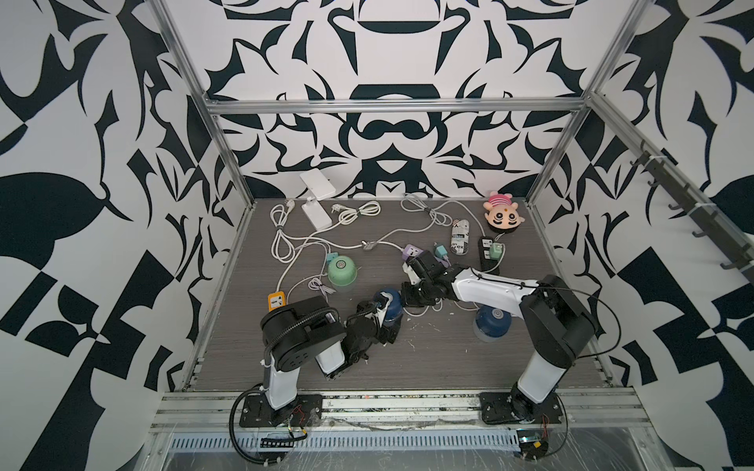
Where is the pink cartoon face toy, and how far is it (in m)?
(502, 215), 1.065 m
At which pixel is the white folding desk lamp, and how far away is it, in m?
(319, 188), 0.910 m
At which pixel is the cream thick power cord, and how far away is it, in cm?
(368, 245), 104.9 cm
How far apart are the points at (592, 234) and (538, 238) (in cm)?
21.2
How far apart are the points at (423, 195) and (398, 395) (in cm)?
75.6
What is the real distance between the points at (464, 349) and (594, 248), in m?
0.513
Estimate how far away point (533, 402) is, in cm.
63.5
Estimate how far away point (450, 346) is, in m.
0.863
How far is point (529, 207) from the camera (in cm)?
125.5
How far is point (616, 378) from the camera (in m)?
0.847
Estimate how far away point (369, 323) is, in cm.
72.1
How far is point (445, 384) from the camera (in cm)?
80.0
